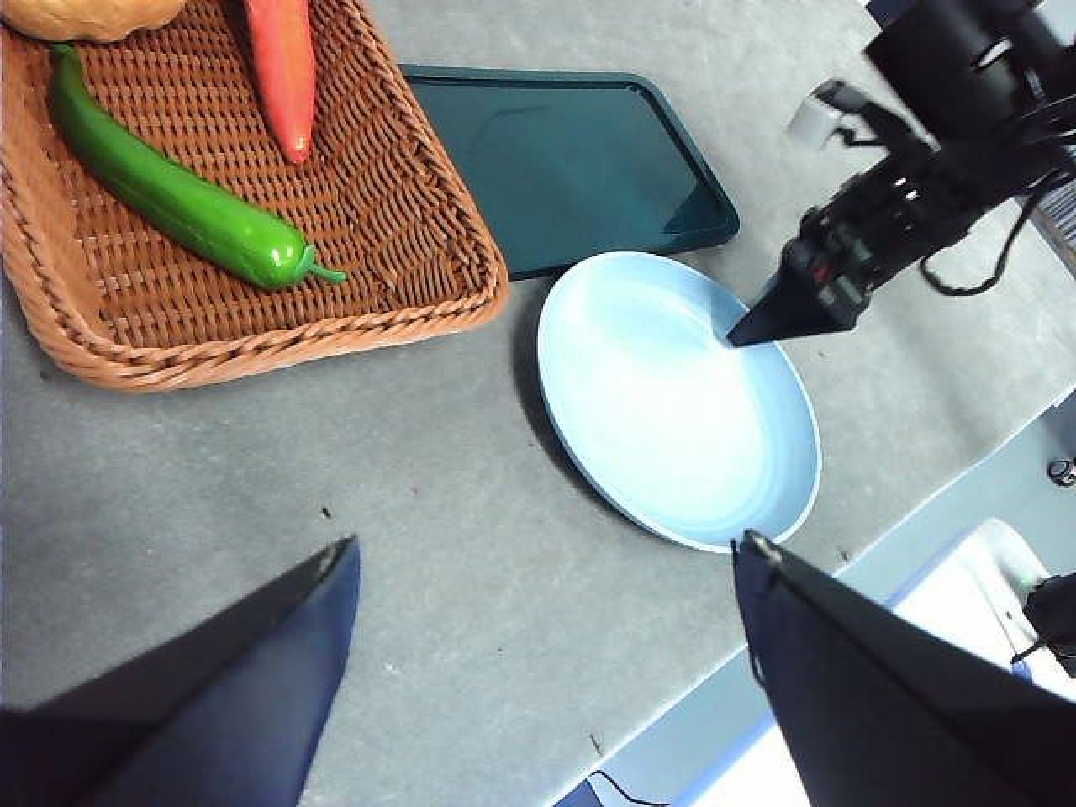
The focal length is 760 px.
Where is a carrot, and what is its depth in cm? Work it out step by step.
Location: (283, 71)
Opposite edges: (258, 84), (314, 76)
Apparent span = sqrt((314 - 258)^2 + (84 - 76)^2) = 57 px
Physical span: about 2.9 cm
Distance from the camera = focal length * physical span / apparent span = 760 * 2.9 / 57 = 38.7 cm
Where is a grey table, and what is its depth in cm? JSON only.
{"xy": [422, 506], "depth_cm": 35.8}
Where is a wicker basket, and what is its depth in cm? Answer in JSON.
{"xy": [389, 286], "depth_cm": 39.0}
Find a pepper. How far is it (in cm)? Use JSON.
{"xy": [170, 189], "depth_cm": 32.8}
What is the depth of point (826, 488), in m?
0.504
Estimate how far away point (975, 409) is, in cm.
64.1
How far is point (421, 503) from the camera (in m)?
0.358
